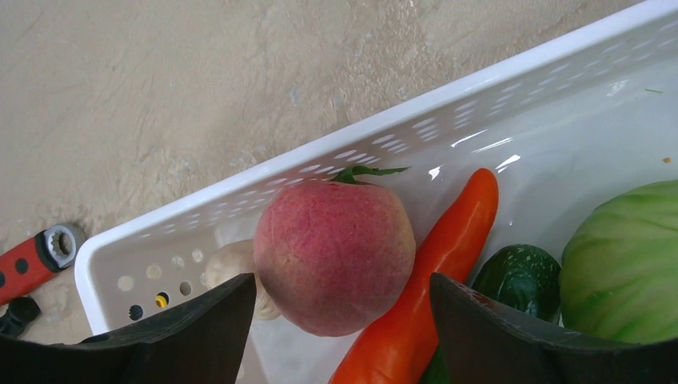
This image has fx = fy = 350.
**Question:** So how far away from us is the mushroom seen at x=233, y=260 in this picture? (Unit: inches)
**Answer:** 6.8 inches

**Question:** What's the depth to the spot seen at x=520, y=272? (Unit: inches)
**Answer:** 5.7 inches

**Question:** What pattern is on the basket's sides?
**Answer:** Rows of small holes

**Question:** does the pale green cabbage seen at x=623, y=255 sit further than 10 inches away from the lens
Yes or no?
**Answer:** No

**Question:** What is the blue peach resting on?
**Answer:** The peach is pinkish red, not blue, and it rests on other produce in the basket.

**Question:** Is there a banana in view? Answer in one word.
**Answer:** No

**Question:** What's the distance from my viewpoint to the spot at pixel x=78, y=65? (Unit: inches)
**Answer:** 9.8 inches

